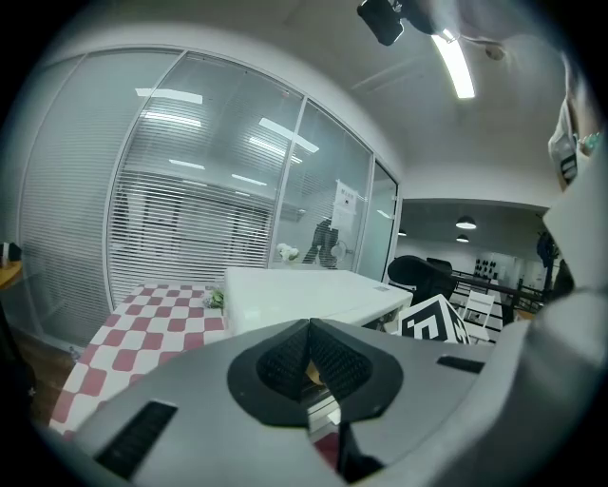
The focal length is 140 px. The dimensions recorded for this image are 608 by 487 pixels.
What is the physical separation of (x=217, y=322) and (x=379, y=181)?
2178 millimetres

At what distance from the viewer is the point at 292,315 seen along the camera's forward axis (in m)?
0.171

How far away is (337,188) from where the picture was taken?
50.00 inches

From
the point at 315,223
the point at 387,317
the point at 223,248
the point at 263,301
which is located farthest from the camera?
the point at 315,223

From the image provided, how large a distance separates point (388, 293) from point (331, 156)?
4.176 ft

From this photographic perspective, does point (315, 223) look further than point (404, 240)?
No

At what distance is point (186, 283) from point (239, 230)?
464 millimetres

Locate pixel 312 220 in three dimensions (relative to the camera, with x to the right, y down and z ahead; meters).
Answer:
(0.061, -0.198, 1.154)

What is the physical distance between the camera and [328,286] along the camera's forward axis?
307mm

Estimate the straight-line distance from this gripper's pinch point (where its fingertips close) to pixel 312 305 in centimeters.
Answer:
10.3

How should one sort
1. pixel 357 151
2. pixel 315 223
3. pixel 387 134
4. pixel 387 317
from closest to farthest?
pixel 387 317, pixel 315 223, pixel 357 151, pixel 387 134

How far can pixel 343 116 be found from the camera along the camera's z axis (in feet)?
3.903

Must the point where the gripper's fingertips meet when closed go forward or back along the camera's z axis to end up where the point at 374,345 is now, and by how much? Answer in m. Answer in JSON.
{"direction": "back", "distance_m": 0.046}

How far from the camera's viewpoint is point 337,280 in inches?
14.62

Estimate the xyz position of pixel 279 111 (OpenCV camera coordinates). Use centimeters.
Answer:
(-19.0, -101.8, 85.7)

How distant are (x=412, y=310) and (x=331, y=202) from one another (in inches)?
47.31

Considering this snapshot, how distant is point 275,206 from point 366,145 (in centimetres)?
135.9

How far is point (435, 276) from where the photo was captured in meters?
0.419

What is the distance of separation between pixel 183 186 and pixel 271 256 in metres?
0.696

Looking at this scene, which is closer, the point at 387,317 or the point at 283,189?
the point at 387,317

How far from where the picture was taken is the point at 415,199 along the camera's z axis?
191.4 cm

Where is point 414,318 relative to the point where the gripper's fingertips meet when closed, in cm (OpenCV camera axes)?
(11.6, 2.9, 1.7)

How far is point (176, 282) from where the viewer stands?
25.53 inches

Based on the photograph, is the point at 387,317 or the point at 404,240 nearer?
the point at 387,317

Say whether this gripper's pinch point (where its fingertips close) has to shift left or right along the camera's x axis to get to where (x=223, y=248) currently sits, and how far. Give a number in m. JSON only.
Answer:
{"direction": "left", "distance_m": 0.508}

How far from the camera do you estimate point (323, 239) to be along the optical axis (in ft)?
4.111

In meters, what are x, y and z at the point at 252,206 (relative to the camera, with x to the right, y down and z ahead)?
(-0.340, -0.245, 0.884)
